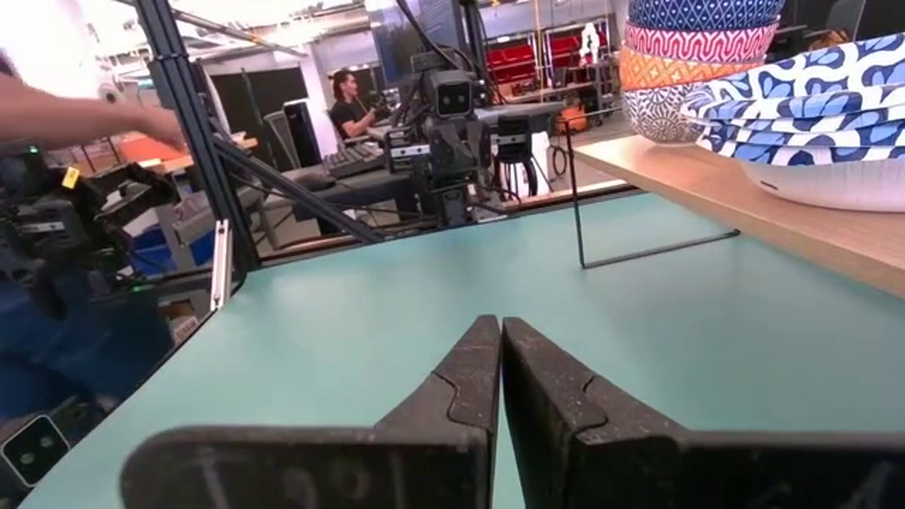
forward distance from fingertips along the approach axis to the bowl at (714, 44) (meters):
0.301
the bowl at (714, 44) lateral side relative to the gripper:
right
